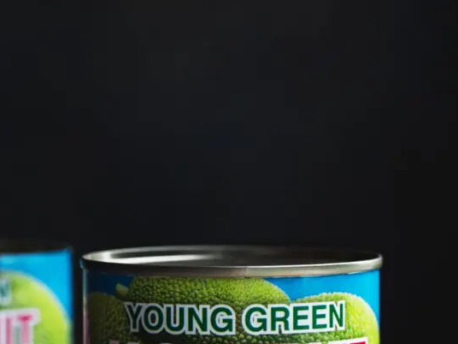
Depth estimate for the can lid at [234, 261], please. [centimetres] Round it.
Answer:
Its depth is about 68cm.
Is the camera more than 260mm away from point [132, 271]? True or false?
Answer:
true
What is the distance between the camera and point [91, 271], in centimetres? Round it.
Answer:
Approximately 62cm.
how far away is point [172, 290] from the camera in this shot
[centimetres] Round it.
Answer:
That's 60cm.
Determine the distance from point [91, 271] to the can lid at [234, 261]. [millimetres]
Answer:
69mm or so.
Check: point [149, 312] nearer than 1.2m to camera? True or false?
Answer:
true
